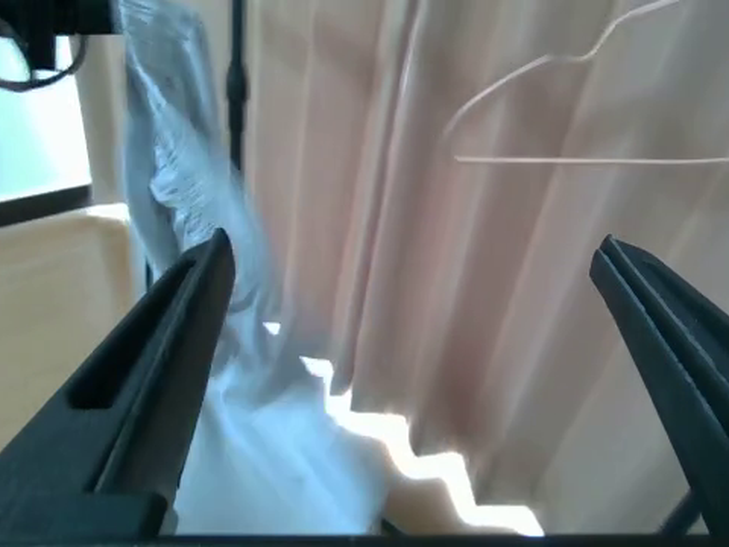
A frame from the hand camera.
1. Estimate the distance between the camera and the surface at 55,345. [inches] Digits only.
53
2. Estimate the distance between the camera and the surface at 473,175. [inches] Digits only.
31
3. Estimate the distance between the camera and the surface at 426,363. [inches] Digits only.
40
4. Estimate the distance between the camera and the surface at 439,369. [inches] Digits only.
40
